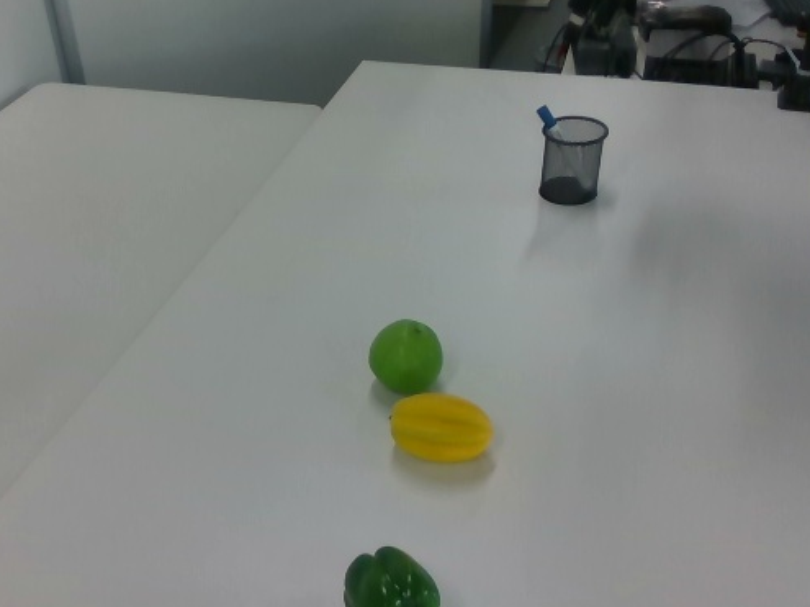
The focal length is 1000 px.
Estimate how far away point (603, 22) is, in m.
1.29
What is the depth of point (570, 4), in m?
1.19
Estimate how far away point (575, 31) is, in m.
1.22
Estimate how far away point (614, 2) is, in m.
1.27
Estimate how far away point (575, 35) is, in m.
1.22
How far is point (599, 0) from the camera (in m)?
1.20
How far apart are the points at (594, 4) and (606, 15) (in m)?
0.10
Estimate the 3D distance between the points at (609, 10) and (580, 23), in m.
0.10
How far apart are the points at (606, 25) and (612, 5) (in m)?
0.03
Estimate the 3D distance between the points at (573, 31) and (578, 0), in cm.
3.6
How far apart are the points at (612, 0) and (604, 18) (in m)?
0.03
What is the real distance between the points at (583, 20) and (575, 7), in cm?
3.1
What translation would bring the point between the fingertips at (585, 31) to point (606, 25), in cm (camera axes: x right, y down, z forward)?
3.4, -1.6, 2.5
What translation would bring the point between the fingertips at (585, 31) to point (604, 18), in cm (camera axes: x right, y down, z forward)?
3.2, -2.4, 2.2
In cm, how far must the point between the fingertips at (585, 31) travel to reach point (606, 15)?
4.7
